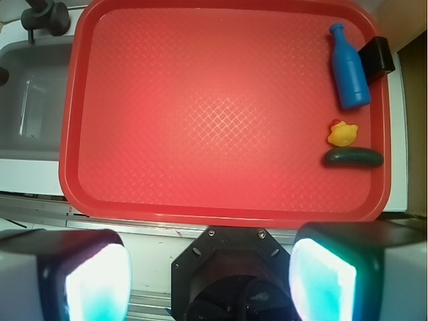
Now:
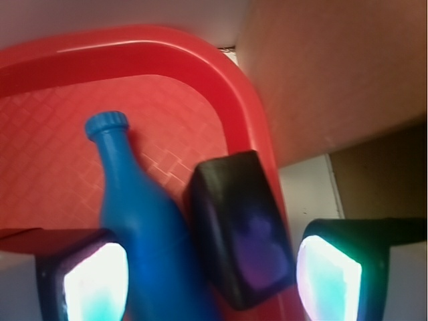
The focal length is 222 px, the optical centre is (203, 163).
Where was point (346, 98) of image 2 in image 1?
[408, 28]
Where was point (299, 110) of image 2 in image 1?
[397, 34]
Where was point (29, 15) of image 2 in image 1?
out of view
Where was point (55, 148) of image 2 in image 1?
[310, 33]
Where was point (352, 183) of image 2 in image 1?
[409, 73]
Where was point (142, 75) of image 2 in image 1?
[340, 18]
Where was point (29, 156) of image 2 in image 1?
[301, 34]
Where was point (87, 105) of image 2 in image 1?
[321, 22]
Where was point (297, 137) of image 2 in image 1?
[395, 41]
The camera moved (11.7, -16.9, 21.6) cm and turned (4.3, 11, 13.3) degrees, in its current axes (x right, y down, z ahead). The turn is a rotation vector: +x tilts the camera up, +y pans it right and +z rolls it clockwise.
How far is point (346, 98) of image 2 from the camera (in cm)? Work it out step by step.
Same point in image 1: (408, 28)
Lens distortion: too large to triangulate
Estimated depth ≈ 5.4 cm
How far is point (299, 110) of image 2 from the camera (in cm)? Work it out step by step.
Same point in image 1: (397, 34)
Lens distortion: too large to triangulate
Estimated depth ≈ 7.5 cm
